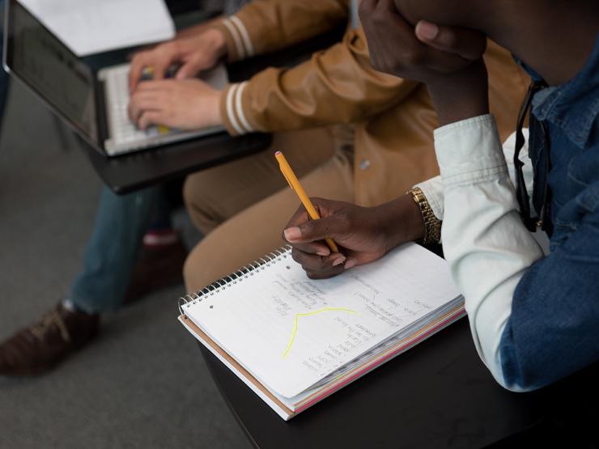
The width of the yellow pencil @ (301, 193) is 0.9 cm.
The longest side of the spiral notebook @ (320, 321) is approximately 25.9 cm.
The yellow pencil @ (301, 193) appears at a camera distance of 112.6 cm.
